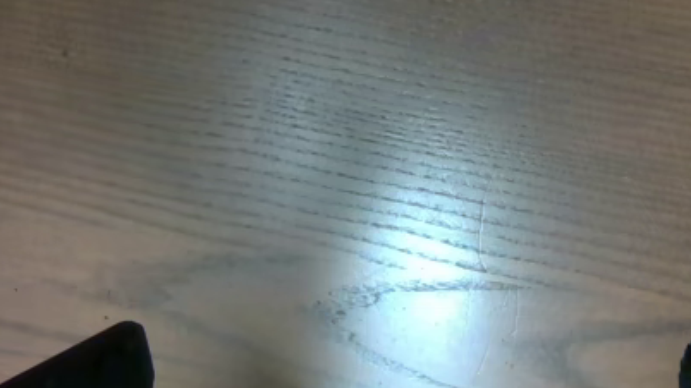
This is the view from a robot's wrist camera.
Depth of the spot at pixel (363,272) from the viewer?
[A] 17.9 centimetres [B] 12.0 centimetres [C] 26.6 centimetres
C
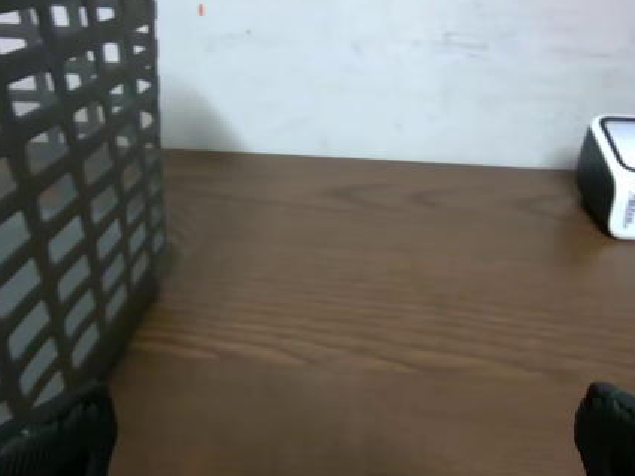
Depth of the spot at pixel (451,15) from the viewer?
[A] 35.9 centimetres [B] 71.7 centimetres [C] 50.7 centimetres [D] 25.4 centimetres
C
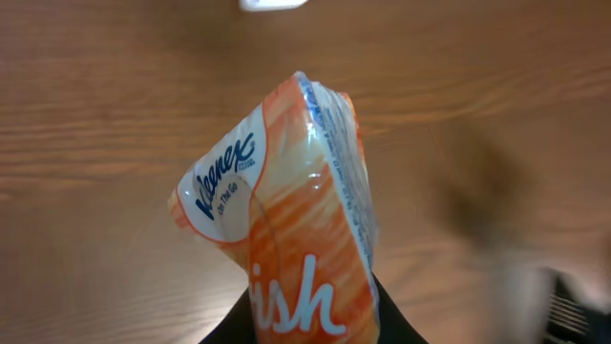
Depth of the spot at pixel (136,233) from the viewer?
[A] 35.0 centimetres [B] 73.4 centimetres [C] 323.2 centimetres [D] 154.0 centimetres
A
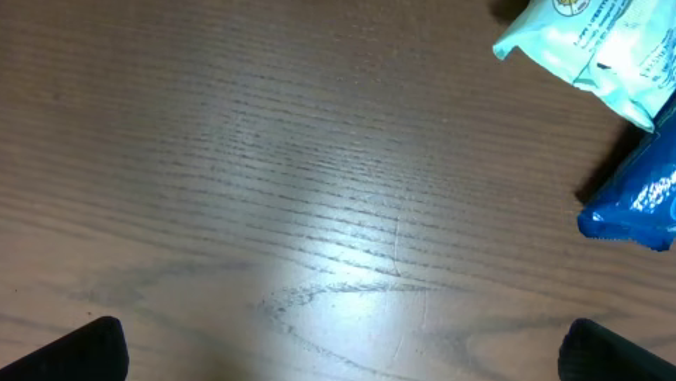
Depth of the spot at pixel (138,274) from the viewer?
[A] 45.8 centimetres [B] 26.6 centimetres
B
